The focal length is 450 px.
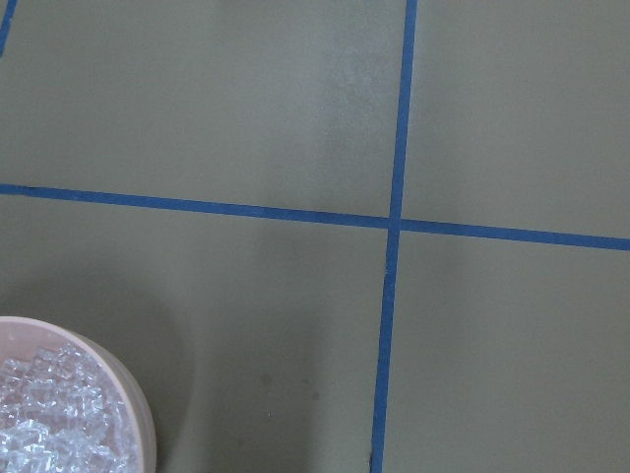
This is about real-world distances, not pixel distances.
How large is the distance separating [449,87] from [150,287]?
325 millimetres

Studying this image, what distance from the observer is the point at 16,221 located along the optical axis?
41.5 cm

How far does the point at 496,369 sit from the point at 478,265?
85mm

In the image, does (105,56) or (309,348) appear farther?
(105,56)

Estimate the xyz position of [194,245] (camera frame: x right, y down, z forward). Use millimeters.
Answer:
(-108, 10, 403)

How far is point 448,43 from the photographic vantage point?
43.0 cm

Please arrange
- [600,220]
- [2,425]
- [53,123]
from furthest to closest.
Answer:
[53,123], [600,220], [2,425]

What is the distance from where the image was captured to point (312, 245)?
398 mm

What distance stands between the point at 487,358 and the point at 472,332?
24mm

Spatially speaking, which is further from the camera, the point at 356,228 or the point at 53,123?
the point at 53,123

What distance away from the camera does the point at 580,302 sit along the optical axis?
37.9 centimetres

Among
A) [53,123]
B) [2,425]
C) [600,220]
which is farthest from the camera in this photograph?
[53,123]

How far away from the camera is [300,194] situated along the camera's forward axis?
16.05 inches

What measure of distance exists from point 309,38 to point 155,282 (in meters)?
0.27

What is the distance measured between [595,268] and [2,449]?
1.576 ft

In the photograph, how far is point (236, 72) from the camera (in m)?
0.43

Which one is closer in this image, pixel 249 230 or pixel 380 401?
pixel 380 401

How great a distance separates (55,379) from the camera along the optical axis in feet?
1.15

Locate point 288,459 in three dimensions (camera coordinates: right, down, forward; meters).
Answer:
(-0.022, 0.180, 0.365)

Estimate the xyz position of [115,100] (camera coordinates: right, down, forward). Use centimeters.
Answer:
(-19.1, -12.9, 43.4)

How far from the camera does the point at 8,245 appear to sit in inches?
16.19

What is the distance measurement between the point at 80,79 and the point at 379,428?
0.42m

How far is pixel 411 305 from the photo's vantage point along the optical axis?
38.4 cm
